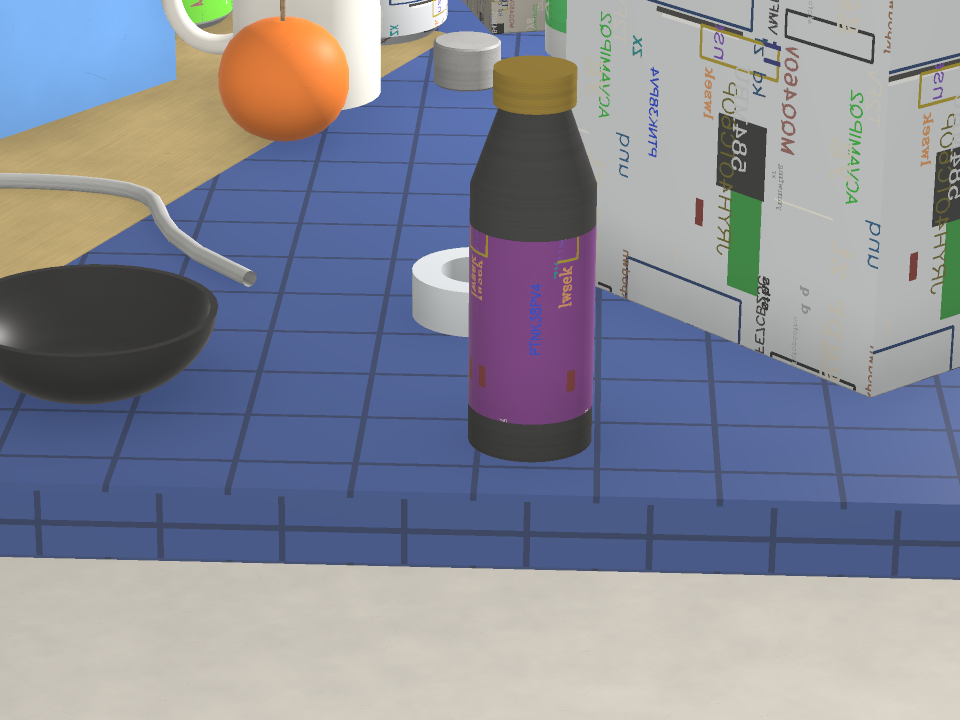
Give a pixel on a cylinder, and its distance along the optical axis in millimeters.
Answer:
[465,60], 1614 millimeters

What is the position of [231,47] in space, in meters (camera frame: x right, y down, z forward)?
(-0.116, -0.146, 1.524)

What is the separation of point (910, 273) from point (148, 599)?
171.6 centimetres

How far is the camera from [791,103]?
4.085 feet

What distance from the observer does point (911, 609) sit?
287.3cm

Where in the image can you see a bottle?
[532, 270]

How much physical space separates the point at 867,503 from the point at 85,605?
1783mm

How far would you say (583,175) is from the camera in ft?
3.813

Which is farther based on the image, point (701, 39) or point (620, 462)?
point (701, 39)

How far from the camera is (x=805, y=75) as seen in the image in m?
1.236

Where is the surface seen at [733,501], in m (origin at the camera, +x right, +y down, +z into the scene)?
(0.090, 0.050, 1.160)

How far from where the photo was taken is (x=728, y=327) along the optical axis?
1.303m

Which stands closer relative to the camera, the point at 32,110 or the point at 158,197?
the point at 158,197

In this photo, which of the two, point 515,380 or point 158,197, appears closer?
point 515,380

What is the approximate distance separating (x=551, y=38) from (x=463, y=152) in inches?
6.64

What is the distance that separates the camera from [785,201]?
1.260 m

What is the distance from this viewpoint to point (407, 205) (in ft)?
4.783

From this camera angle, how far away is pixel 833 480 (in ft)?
3.862

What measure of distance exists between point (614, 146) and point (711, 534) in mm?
226
